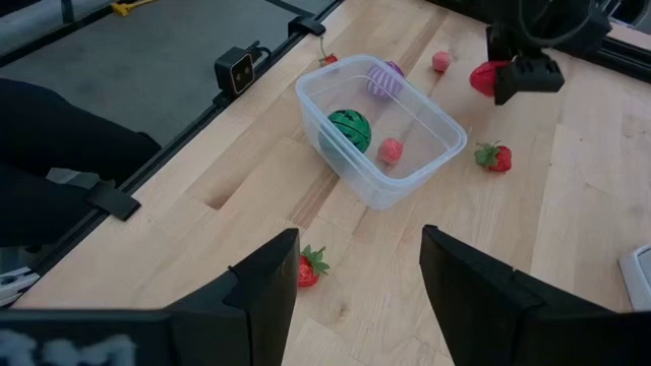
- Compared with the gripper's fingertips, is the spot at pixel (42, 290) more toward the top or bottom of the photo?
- The spot at pixel (42, 290) is closer to the bottom edge than the gripper's fingertips.
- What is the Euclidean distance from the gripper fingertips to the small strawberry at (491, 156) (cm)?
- 36.7 cm from the fingertips.
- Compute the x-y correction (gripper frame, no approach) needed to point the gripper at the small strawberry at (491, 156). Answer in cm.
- Move the gripper 19.7 cm to the right and 5.6 cm down.
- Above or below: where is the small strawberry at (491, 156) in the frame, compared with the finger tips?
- In the frame, the small strawberry at (491, 156) is above the finger tips.
